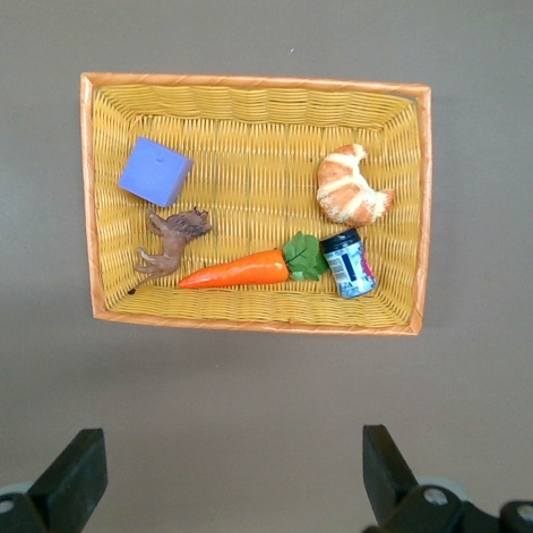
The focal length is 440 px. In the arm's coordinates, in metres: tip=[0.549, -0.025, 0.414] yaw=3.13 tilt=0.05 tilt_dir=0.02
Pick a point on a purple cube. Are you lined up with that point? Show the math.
Purple cube: pixel (155, 172)
Going straight down, the gripper lands at: (269, 284)
Offset right in the image ≈ -0.127 m
Offset up in the image ≈ 0.137 m
Image right, in the arm's axes = (cos(yaw), sin(yaw)) = (cos(3.13), sin(3.13)) = (-1.000, 0.012)
Image up, in the arm's axes = (-sin(yaw), cos(yaw)) = (-0.012, -1.000)
Move = offset right × image right + offset up × image up = -0.127 × (-1.000, 0.012) + 0.137 × (-0.012, -1.000) = (0.125, -0.139) m
New position = tip + move = (0.549, -0.025) + (0.125, -0.139) = (0.674, -0.164) m
Distance to move = √(0.125² + (-0.139)²) = 0.187 m
Lined up (within 0.02 m)? 0.187 ≥ 0.02, so no
